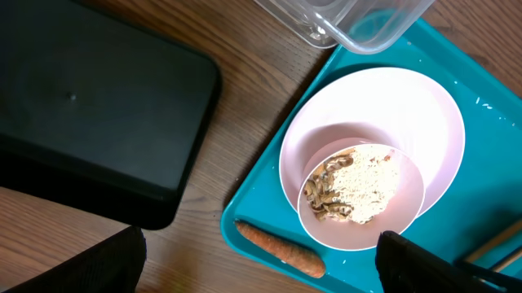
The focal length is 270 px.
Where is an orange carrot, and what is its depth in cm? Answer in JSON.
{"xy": [296, 255], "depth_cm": 31.5}
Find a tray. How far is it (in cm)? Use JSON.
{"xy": [477, 208], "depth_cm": 32.0}
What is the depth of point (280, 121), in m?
0.272
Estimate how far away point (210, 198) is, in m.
0.304
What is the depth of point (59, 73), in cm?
24.4
